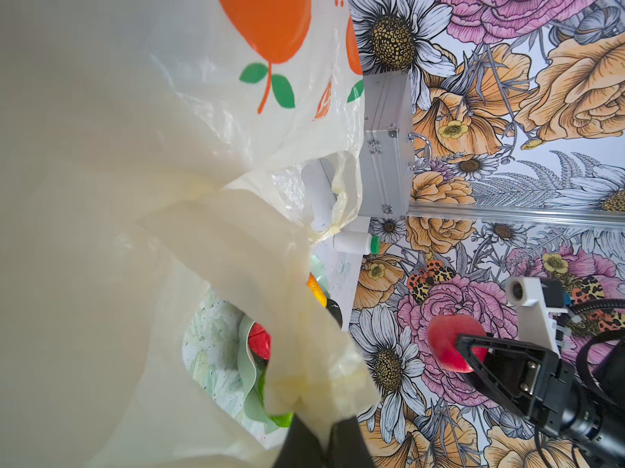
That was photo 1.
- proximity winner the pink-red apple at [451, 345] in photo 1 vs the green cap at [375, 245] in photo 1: The pink-red apple.
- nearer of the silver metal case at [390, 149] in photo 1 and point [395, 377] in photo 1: The silver metal case at [390, 149] in photo 1.
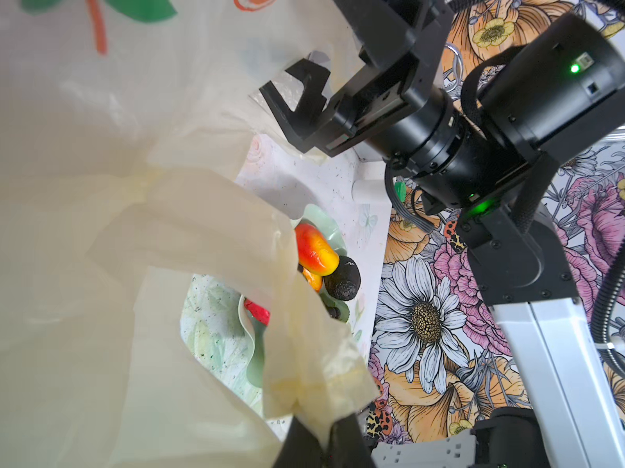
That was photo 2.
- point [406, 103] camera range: 132 mm.
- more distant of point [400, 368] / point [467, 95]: Point [400, 368].
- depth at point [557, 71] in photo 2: 139 mm.
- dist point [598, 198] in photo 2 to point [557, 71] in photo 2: 728 mm.
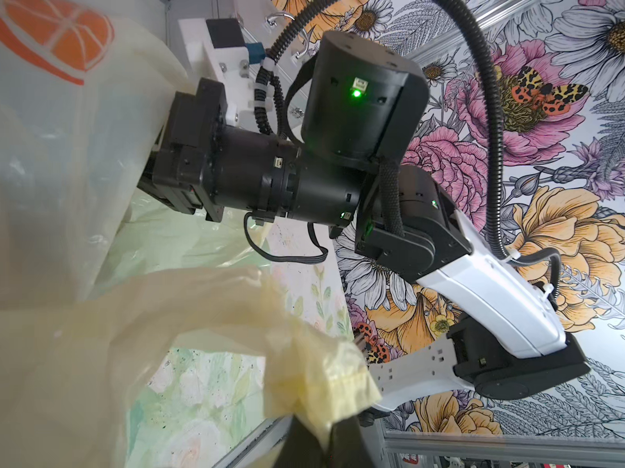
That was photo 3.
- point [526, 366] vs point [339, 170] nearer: Point [339, 170].
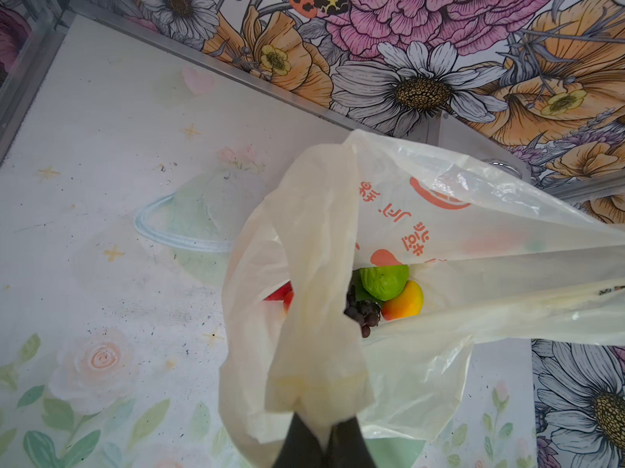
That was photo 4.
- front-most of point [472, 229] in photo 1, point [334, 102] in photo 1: Point [334, 102] in photo 1.
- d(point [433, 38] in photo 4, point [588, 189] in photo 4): 638 mm.
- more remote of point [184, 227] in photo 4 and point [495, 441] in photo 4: Point [495, 441] in photo 4.
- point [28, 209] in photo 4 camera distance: 376 mm.
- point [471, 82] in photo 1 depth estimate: 512 mm.
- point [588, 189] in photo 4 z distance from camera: 665 mm.
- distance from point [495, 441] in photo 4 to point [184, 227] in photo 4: 786 mm.
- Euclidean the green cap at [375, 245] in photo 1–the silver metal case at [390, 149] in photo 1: 231 mm.
